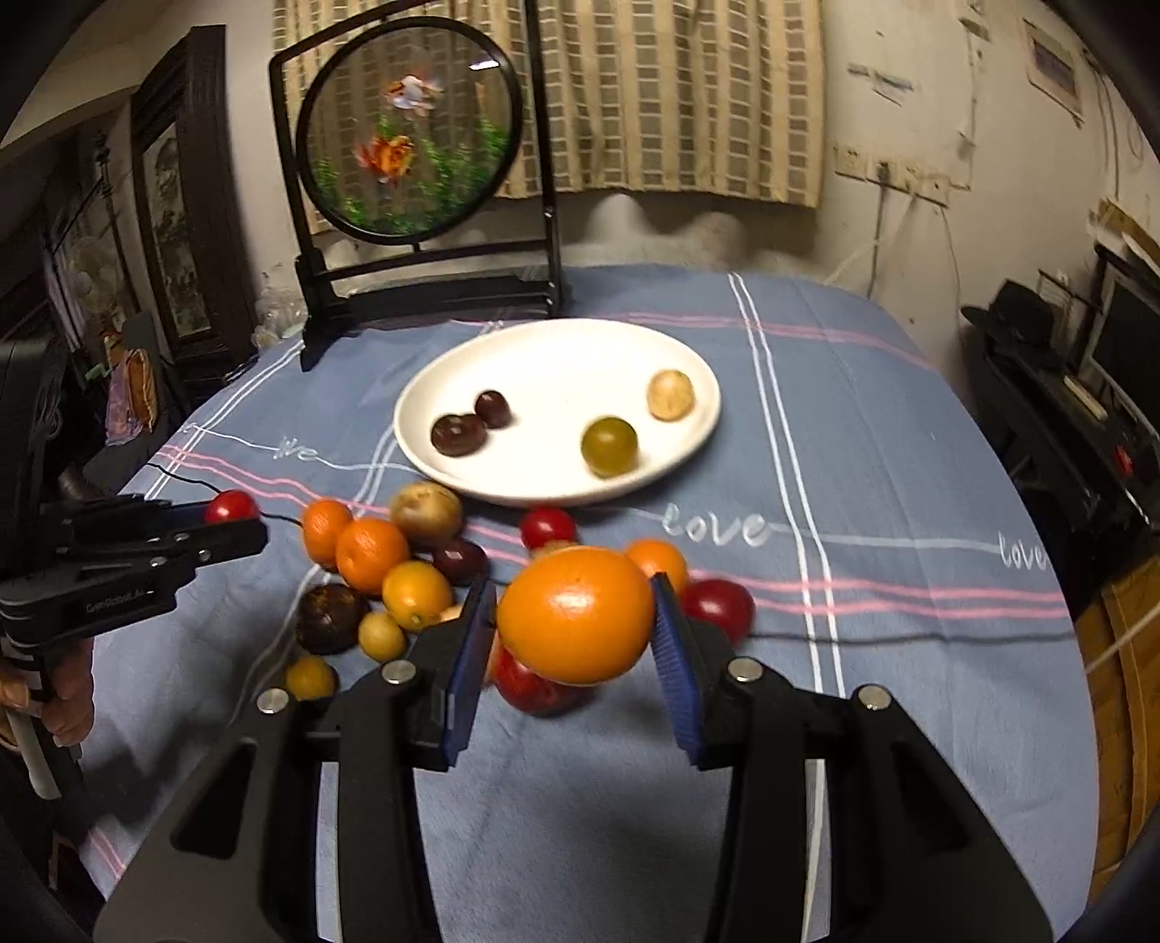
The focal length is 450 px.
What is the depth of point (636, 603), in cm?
9.8
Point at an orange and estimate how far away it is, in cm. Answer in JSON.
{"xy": [578, 623], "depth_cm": 9.4}
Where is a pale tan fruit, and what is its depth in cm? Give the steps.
Pixel: (670, 394)
Edge pixels: (671, 368), (671, 422)
Apparent size = 422 − 368 = 54 px
Physical size ≈ 4.1 cm
Depth = focal length × physical size / apparent size = 450 × 4.1 / 54 = 34.2 cm
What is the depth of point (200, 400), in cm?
140.1
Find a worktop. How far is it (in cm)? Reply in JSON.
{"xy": [871, 449], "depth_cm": 28.9}
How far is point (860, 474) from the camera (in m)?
0.273
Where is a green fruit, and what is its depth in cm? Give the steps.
Pixel: (608, 445)
Edge pixels: (583, 456), (638, 438)
Apparent size = √((638 − 583)² + (456 − 438)²) = 58 px
Physical size ≈ 3.7 cm
Depth = focal length × physical size / apparent size = 450 × 3.7 / 58 = 28.7 cm
